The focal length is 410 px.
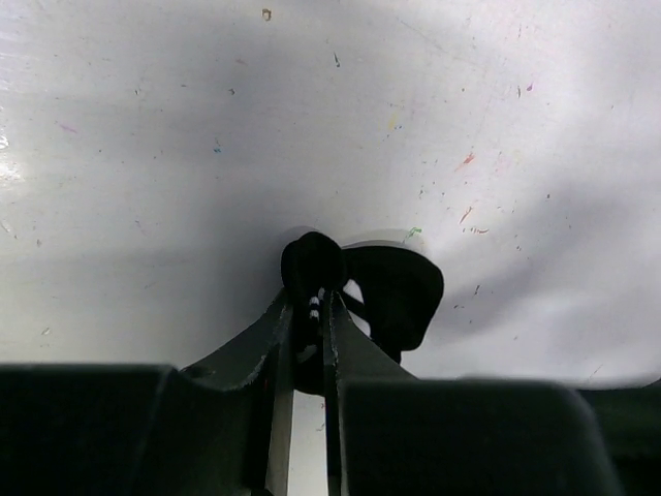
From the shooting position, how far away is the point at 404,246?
0.178 m

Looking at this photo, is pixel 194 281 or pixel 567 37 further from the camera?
pixel 567 37

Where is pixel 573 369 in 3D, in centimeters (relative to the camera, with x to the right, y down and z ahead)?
(21.4, 10.4, 34.9)

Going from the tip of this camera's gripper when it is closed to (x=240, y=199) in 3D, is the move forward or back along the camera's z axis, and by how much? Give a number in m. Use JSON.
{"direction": "back", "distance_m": 0.018}

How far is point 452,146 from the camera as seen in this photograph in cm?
16.7

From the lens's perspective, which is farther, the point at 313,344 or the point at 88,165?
the point at 313,344

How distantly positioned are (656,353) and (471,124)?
0.468m

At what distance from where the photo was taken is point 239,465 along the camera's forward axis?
6.3 centimetres

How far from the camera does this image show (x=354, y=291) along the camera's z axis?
0.165m

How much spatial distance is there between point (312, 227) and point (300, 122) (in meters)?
0.039

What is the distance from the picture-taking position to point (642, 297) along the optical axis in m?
0.360

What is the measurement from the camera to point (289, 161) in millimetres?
134

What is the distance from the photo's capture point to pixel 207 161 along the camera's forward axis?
121 mm

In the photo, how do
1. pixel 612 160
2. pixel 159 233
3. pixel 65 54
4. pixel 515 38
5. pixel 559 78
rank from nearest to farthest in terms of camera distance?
1. pixel 65 54
2. pixel 159 233
3. pixel 515 38
4. pixel 559 78
5. pixel 612 160

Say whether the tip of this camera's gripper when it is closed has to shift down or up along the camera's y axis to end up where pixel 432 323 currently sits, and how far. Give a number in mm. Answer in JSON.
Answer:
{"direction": "down", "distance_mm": 21}

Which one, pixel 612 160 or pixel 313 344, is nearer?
pixel 313 344

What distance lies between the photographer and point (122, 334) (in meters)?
0.130

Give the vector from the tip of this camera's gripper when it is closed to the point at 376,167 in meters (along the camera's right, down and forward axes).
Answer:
(0.024, -0.049, 0.003)

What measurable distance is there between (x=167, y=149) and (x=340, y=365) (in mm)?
78

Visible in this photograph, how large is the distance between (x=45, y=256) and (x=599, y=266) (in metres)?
0.324

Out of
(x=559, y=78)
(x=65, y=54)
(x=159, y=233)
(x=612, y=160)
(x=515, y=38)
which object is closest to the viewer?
(x=65, y=54)

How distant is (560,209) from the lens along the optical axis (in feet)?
0.751

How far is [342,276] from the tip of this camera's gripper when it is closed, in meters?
0.015

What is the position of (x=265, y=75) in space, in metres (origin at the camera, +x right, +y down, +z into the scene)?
(-0.019, -0.051, 0.119)

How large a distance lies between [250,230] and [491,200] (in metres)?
0.121

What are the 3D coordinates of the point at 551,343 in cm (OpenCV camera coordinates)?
(16.7, 7.0, 30.1)

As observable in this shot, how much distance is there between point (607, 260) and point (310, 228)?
0.828 feet
